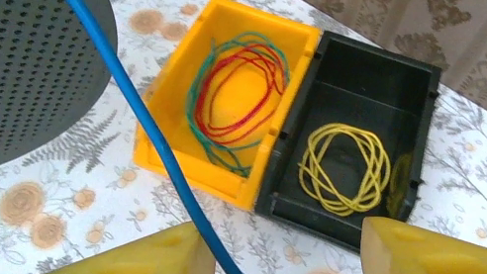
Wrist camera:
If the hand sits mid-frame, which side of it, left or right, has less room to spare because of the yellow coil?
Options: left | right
right

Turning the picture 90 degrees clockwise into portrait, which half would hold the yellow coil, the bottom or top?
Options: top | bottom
bottom

